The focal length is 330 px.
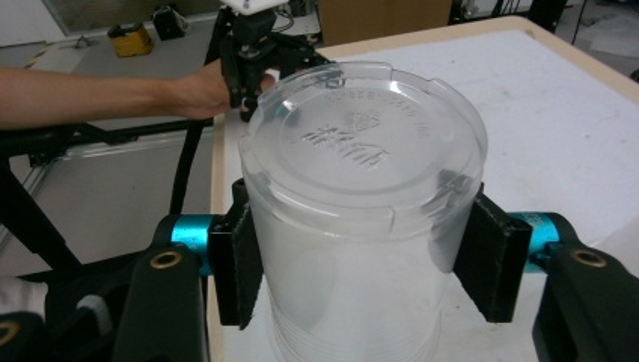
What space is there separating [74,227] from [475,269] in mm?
1411

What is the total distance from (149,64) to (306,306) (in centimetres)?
229.9

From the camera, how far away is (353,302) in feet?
0.27

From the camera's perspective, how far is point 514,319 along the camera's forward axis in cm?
23.8

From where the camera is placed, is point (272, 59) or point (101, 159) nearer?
point (272, 59)

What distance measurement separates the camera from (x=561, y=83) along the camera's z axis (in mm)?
436

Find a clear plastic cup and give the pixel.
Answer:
[362,219]

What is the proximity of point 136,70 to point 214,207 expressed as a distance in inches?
79.08

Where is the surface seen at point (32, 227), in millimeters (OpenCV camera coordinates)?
(-454, 72, 515)

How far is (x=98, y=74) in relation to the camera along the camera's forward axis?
1966 millimetres

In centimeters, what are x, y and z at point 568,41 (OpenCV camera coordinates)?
(139.5, -78.1, 180.6)

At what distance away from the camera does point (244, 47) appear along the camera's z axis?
1.115ft

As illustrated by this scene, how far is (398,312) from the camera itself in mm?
86

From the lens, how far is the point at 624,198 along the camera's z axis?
11.74 inches

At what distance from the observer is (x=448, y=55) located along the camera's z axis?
1.684 feet

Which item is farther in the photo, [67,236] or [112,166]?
[112,166]

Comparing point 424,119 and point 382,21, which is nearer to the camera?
point 424,119

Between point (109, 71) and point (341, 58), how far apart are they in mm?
1996
